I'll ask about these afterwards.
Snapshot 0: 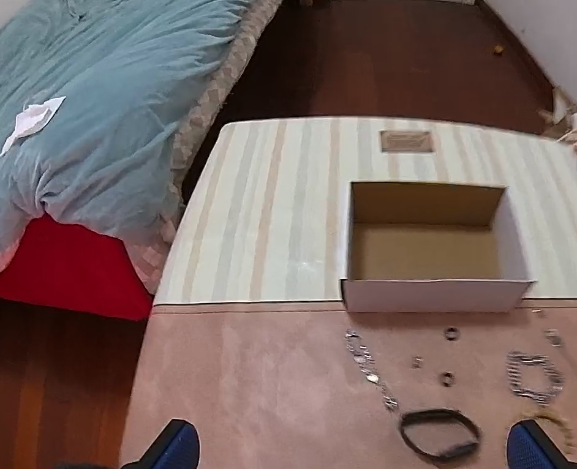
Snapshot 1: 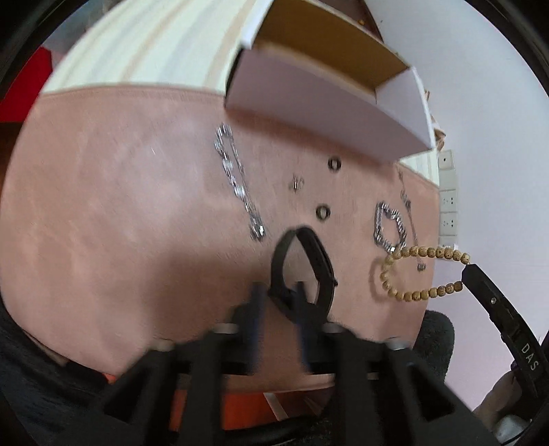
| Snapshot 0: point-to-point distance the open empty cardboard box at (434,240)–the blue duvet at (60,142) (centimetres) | 50.1 |
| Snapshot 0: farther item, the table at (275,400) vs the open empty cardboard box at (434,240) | open empty cardboard box |
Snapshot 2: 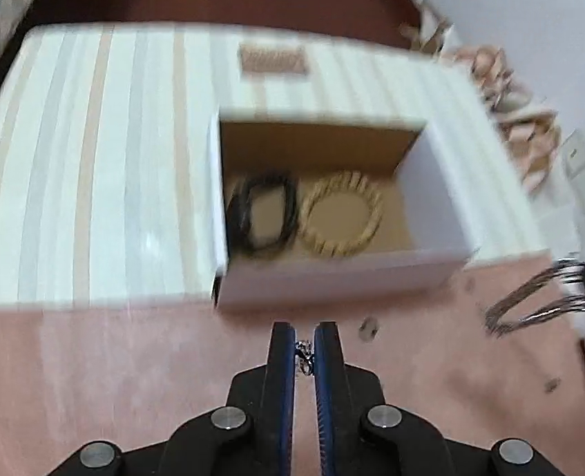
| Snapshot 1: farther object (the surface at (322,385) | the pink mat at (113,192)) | surface at (322,385) |
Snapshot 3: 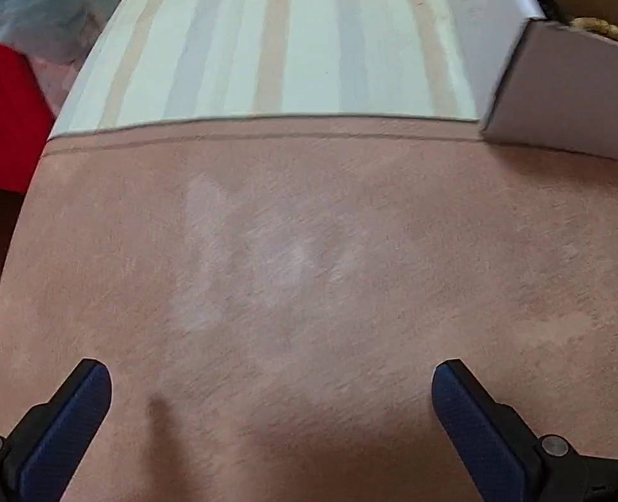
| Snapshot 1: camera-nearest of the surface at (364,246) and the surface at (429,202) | surface at (364,246) |
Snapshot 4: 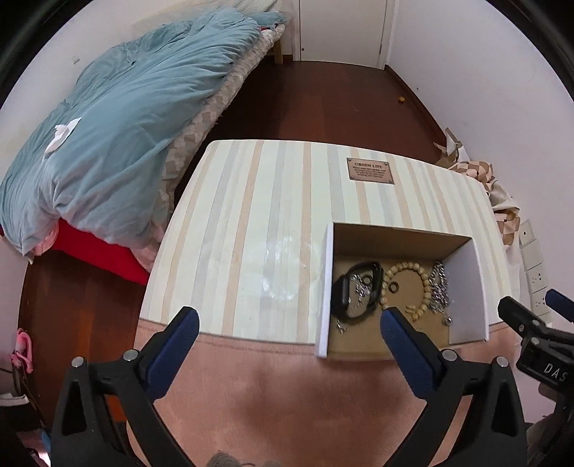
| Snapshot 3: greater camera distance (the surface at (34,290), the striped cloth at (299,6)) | striped cloth at (299,6) |
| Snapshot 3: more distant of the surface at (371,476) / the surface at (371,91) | surface at (371,91) |
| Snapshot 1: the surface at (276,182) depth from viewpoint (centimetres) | 16.2 |
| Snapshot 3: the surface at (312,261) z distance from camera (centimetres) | 14.7 |
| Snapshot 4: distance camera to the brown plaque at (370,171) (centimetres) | 32.0 |
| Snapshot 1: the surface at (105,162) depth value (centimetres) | 11.2 |
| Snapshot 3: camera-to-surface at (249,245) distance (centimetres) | 15.0 |
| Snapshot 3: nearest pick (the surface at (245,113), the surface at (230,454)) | surface at (230,454) |
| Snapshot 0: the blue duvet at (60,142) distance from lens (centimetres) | 44.0 |
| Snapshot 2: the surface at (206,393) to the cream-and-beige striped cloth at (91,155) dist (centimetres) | 21.6 |
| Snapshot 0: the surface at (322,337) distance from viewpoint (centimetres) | 36.6 |
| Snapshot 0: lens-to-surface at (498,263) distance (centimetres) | 37.1 |
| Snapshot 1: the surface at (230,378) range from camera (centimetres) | 14.6 |
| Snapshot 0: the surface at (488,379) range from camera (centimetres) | 30.6 |
